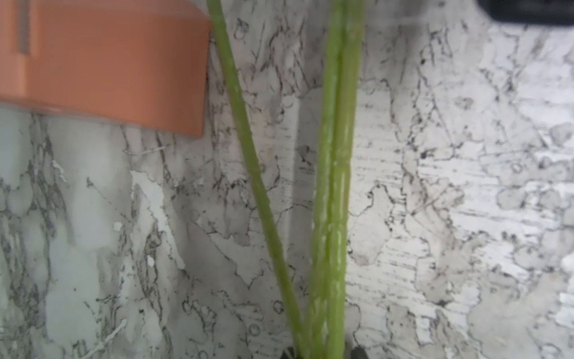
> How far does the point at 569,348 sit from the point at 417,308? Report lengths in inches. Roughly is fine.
2 inches
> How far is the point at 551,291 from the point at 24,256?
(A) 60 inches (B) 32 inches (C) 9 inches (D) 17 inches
C
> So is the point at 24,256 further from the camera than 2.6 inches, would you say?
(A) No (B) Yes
B
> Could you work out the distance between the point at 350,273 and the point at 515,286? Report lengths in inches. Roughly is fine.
2 inches
